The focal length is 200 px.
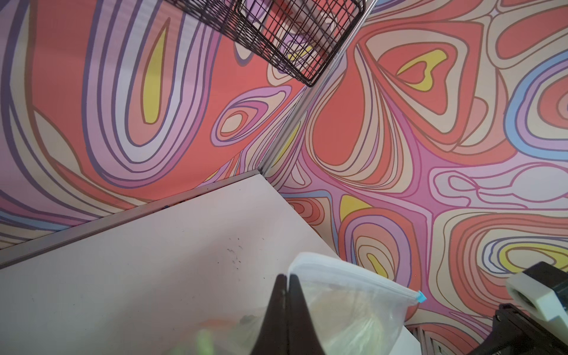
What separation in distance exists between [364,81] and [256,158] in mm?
420

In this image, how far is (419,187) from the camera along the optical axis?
56.8cm

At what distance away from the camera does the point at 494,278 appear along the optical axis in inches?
20.82

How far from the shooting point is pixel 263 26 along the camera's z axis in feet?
1.177

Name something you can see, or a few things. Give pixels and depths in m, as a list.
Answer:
- zipper (362, 273): 0.155 m

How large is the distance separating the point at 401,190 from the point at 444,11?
429 mm

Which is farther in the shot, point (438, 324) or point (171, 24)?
point (438, 324)

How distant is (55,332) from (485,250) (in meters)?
0.858

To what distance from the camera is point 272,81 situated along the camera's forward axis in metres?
0.507

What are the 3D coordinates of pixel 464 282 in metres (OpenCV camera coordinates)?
(0.506, 0.287, 0.562)

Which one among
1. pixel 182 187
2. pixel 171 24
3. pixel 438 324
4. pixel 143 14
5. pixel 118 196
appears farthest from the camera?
pixel 438 324

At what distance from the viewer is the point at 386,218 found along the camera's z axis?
626 mm

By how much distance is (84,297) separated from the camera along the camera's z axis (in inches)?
10.81

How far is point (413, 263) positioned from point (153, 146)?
75.2cm

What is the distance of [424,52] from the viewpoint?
51.2 centimetres

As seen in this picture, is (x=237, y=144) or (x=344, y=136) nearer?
(x=237, y=144)

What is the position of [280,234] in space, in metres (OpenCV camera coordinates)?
(-0.014, 0.165, 0.579)

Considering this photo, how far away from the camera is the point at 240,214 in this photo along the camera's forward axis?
0.546m
